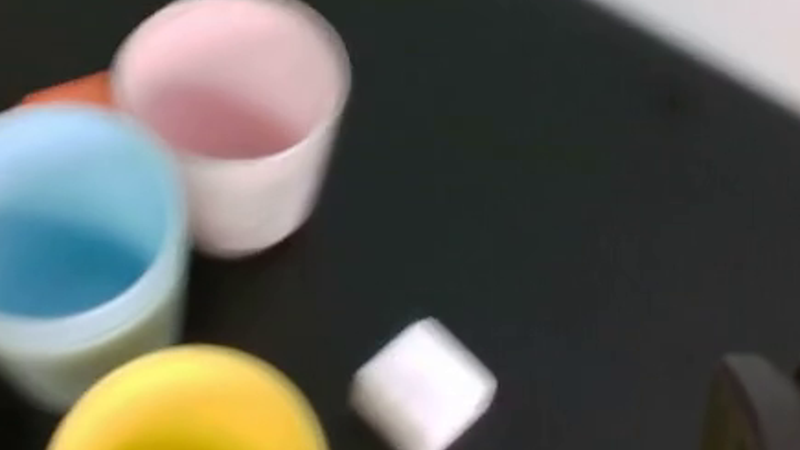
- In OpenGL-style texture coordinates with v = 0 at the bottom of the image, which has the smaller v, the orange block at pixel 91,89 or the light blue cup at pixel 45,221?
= the light blue cup
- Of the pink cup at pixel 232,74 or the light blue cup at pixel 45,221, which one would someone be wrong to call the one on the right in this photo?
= the light blue cup
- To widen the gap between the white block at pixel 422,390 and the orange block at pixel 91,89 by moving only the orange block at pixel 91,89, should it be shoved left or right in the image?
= left
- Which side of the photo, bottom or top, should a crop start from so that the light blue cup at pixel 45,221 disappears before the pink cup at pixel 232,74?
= bottom
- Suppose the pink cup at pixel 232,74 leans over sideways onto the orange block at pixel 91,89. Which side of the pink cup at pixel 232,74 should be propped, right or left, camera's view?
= left
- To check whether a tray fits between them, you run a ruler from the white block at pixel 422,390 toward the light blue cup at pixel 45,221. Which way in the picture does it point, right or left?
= left
